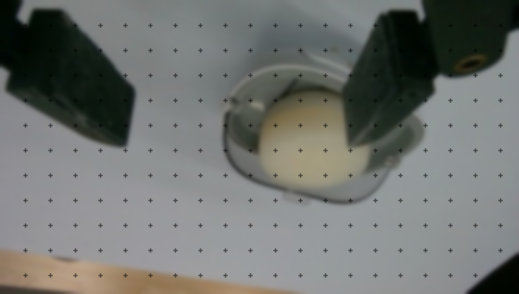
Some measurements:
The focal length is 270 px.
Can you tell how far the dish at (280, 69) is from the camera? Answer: 14.8 centimeters
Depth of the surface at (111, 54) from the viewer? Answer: 17.0 centimeters
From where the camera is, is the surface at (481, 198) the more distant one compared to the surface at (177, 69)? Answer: Yes
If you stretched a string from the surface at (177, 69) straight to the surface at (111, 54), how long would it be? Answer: 4.1 centimeters
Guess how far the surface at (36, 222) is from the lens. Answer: 23.0 centimeters
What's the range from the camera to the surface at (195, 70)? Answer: 18.3 centimeters
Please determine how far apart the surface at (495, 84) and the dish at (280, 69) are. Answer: 20.7 centimeters
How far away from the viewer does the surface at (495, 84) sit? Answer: 22.7 centimeters
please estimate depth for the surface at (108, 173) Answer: 21.5 centimeters
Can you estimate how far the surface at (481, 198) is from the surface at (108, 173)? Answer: 39.7 centimeters
